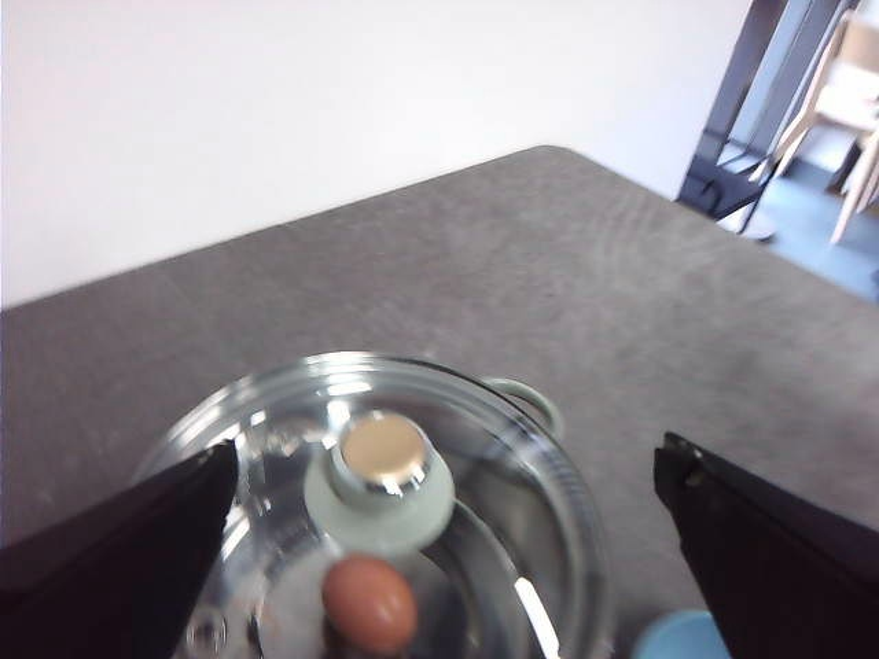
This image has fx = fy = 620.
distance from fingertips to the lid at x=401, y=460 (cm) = 16
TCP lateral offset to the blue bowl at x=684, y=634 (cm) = right: 14
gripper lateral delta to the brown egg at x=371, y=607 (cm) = left: 4
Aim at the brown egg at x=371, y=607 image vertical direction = down
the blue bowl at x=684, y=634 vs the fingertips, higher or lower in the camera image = lower
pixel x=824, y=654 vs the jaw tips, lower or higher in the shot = lower
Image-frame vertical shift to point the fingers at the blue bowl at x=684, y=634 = down
